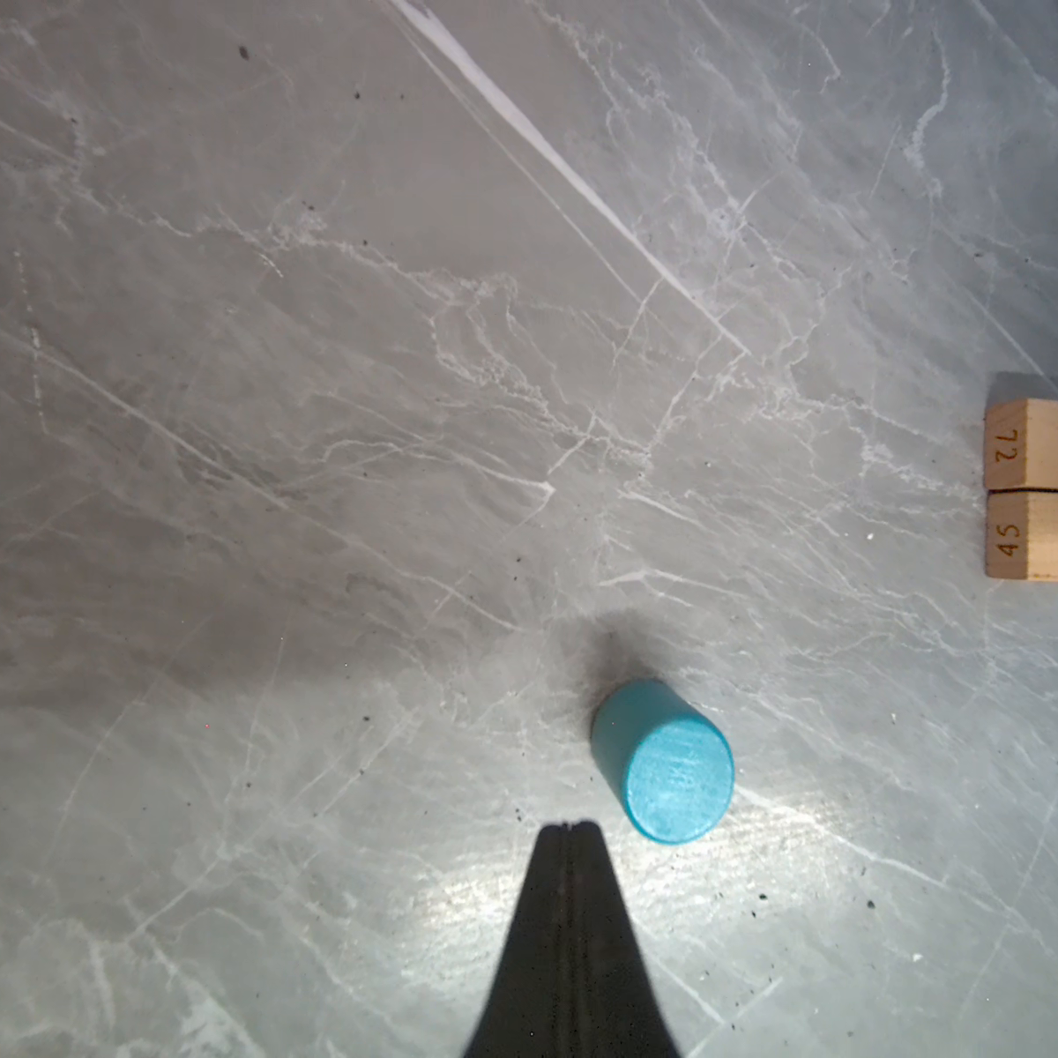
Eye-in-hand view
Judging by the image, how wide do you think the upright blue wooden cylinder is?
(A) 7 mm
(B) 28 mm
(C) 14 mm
(B)
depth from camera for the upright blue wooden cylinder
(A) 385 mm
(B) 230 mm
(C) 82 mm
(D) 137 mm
(D)
